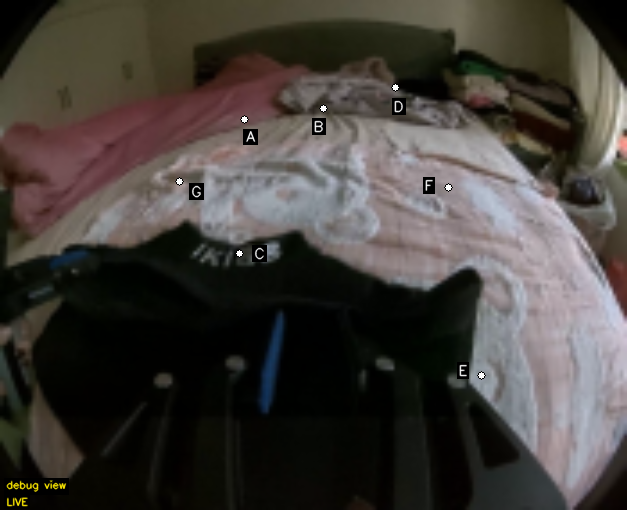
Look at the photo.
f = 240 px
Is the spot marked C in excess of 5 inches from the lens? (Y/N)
Y.
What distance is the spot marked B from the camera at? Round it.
~29 inches.
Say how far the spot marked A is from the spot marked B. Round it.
~11 inches.
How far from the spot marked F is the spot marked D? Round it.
~55 inches.
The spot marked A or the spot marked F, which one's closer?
The spot marked F.
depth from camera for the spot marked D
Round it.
~48 inches.
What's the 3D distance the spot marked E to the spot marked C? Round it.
~9 inches.
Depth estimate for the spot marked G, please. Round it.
~15 inches.
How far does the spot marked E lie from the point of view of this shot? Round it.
~5 inches.
